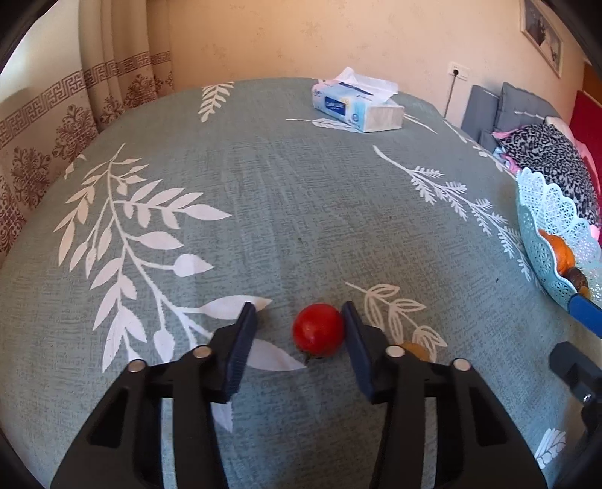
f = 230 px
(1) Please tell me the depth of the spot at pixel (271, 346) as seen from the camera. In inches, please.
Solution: about 4.5 in
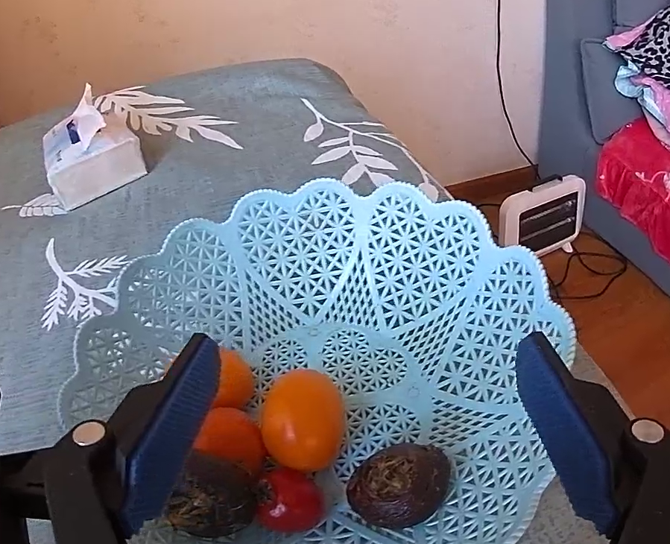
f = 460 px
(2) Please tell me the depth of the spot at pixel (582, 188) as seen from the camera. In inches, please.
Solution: about 48.3 in
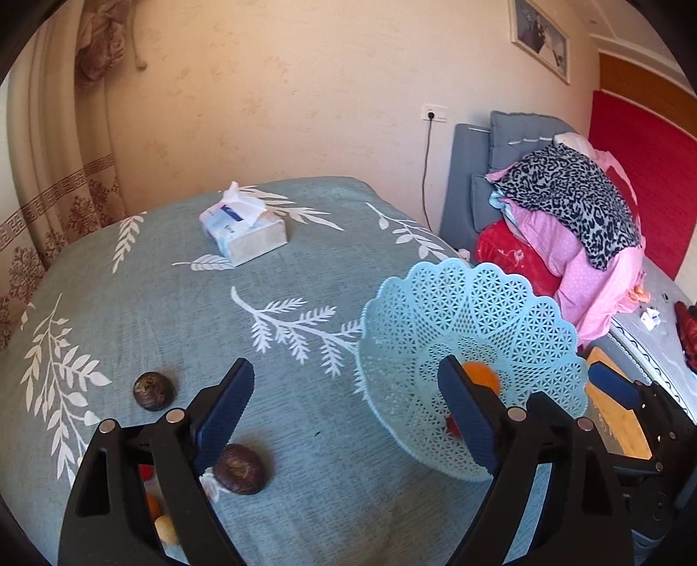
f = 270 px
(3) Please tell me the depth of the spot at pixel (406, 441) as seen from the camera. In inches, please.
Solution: about 5.8 in
